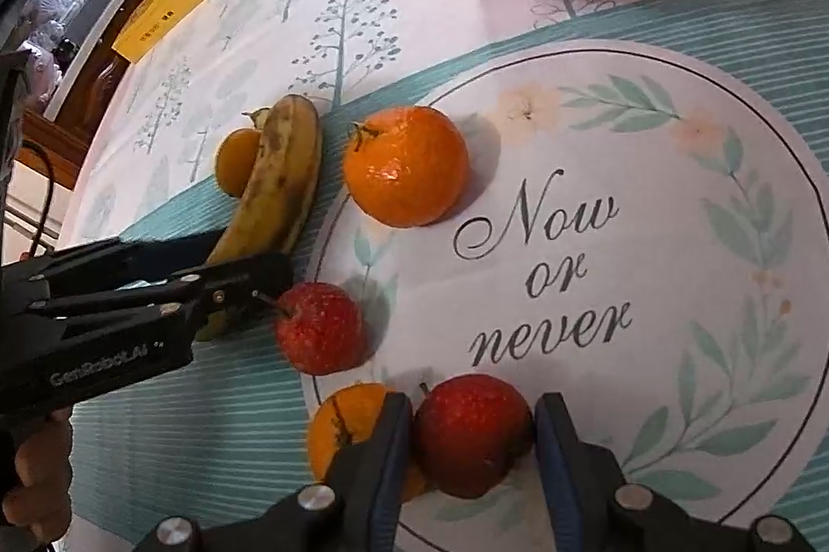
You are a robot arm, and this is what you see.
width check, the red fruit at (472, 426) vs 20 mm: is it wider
Yes.
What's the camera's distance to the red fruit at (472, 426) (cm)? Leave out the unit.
11.5
